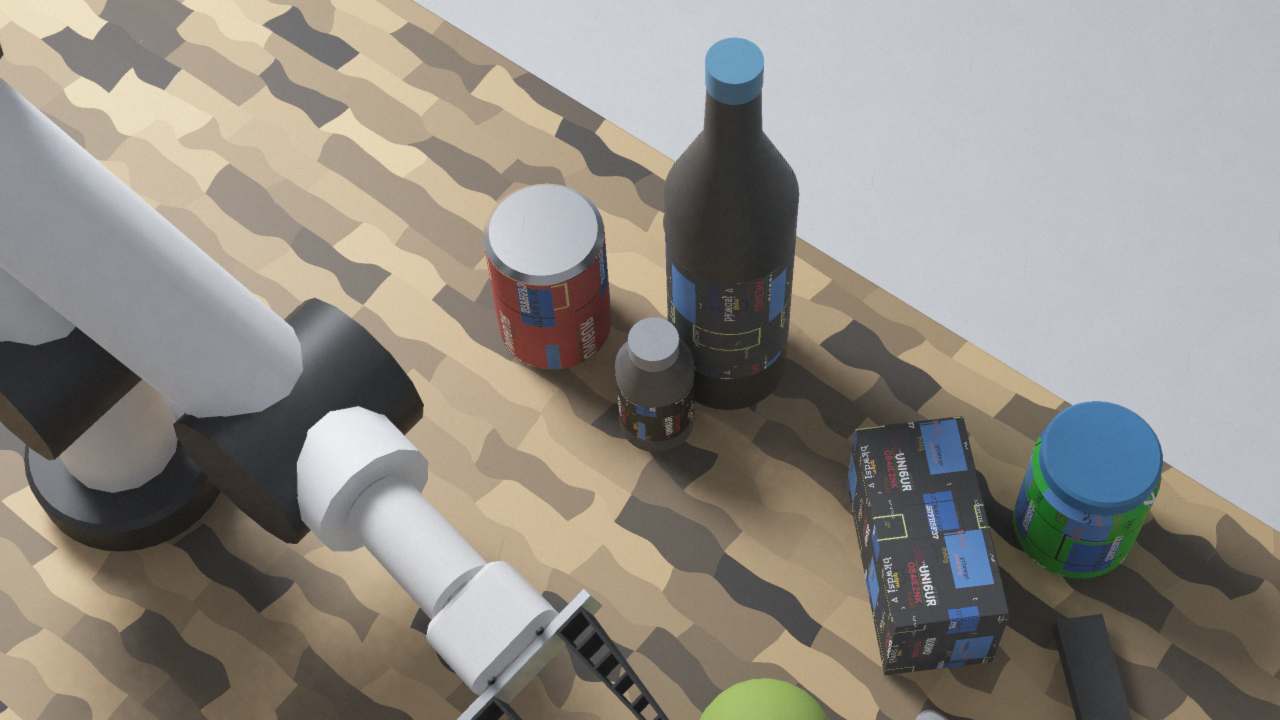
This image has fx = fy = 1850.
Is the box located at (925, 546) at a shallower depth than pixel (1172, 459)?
yes
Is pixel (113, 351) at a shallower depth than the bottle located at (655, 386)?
yes
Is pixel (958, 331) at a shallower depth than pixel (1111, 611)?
no
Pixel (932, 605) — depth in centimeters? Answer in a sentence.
I'd estimate 102.7 cm.
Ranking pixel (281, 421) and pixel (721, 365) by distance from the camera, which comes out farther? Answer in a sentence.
The farther one is pixel (721, 365).
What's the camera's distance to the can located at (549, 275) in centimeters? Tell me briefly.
Around 110.2 cm.
